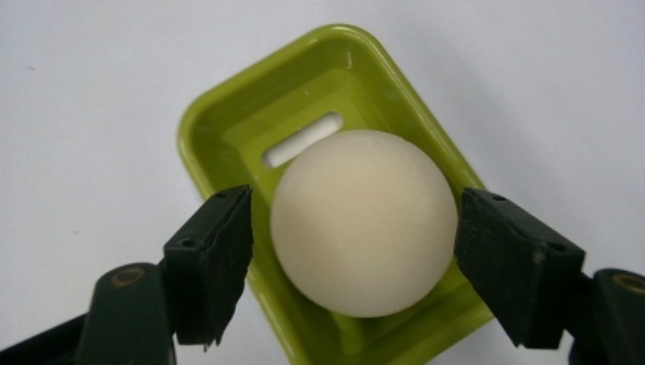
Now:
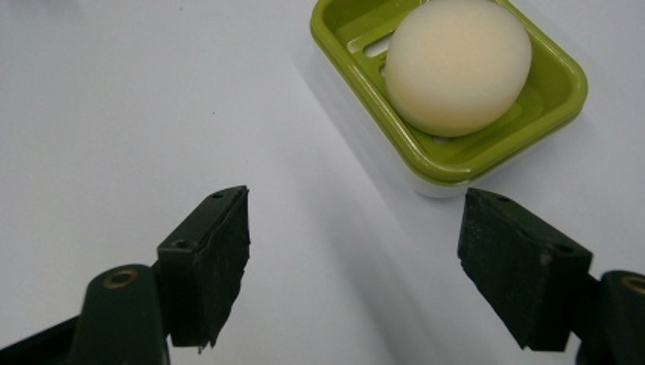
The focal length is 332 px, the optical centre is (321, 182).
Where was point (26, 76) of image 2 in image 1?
out of view
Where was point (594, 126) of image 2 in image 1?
hidden
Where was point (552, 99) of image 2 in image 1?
hidden
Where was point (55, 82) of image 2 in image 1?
out of view
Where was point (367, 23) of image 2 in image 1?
[265, 121]
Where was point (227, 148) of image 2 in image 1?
[90, 282]
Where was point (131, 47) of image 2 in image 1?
out of view
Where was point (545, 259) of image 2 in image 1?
on the gripper
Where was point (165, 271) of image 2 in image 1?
on the gripper
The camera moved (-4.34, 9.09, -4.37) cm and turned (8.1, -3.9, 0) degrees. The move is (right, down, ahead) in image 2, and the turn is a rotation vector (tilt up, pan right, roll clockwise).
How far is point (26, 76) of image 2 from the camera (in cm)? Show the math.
Match in image 1: out of view, so can't triangulate
Depth by eye ≈ 24.1 cm
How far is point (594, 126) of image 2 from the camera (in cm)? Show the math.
Match in image 1: hidden, so can't triangulate
Depth by eye ≈ 18.1 cm
